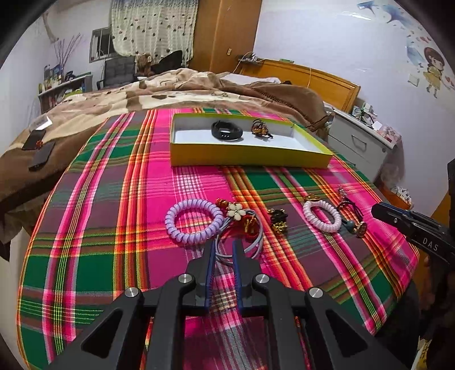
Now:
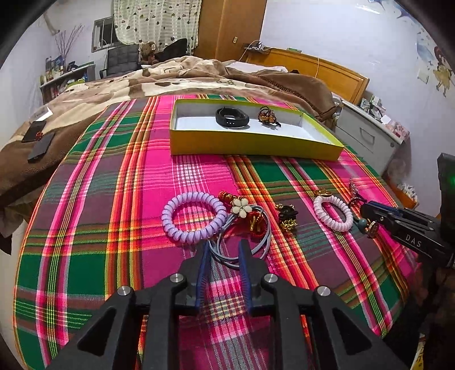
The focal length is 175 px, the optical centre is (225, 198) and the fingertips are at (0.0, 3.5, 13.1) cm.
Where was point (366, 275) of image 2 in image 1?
[356, 271]
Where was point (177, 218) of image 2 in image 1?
[178, 222]
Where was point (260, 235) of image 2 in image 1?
[253, 236]
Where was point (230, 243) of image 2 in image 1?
[227, 243]
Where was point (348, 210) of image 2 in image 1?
[336, 213]
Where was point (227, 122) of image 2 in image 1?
[222, 135]
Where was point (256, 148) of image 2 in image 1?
[249, 159]
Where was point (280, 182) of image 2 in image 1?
[271, 189]
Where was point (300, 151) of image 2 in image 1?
[290, 161]
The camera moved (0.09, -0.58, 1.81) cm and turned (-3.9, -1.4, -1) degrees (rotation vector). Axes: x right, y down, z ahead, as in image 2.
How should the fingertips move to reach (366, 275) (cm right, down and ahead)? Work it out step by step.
In image 1: (356, 271)
Lens distortion: too large to triangulate
Estimated depth ≈ 12.1 cm
Right of the camera ≈ 14.3 cm
Down from the camera ≈ 7.7 cm
From the fingertips = (right, down, depth) - fingertips = (14.3, 7.7, 12.1) - (0.0, 3.5, 13.1) = (14.3, 4.2, -1.0) cm
Between the fingers? no
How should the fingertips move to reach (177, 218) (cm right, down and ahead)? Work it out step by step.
In image 1: (178, 222)
Lens distortion: small
With the camera's turn undone = (178, 222) rotated by (3.9, 1.4, 1) degrees = (183, 209)
Parallax in y = 209 - 218 = -9 px, too small to triangulate
Estimated depth ≈ 14.6 cm
Right of the camera ≈ -4.2 cm
Down from the camera ≈ 1.7 cm
From the fingertips = (right, down, depth) - fingertips = (-4.2, 1.7, 14.6) - (0.0, 3.5, 13.1) = (-4.2, -1.8, 1.5) cm
Between the fingers? no
